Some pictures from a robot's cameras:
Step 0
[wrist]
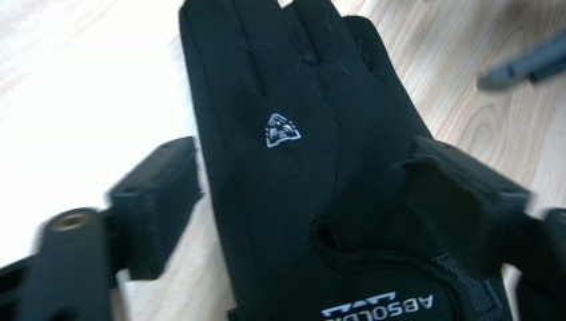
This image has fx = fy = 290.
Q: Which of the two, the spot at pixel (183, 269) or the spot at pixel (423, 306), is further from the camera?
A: The spot at pixel (183, 269).
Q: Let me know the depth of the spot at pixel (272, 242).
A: 10.3 centimeters.
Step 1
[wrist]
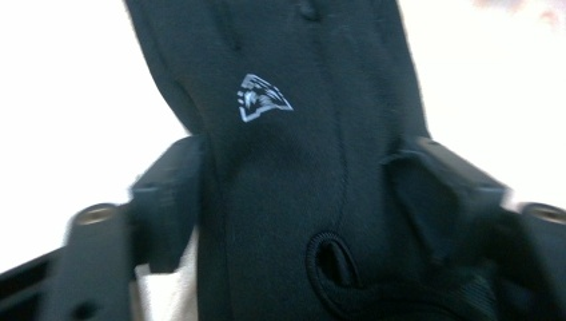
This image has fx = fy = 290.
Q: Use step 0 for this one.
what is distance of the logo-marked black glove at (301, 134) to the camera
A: 11.6 centimeters.
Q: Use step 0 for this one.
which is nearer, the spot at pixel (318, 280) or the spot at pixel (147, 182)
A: The spot at pixel (147, 182).
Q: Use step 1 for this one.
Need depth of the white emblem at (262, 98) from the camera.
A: 11.5 centimeters.
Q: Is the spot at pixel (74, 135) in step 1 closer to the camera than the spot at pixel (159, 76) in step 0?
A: Yes.
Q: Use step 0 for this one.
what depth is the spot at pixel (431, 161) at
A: 7.5 centimeters.
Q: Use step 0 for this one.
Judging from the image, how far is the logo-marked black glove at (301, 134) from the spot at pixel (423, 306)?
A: 7.6 centimeters.
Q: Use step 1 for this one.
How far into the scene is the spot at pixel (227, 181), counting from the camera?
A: 10.1 centimeters.
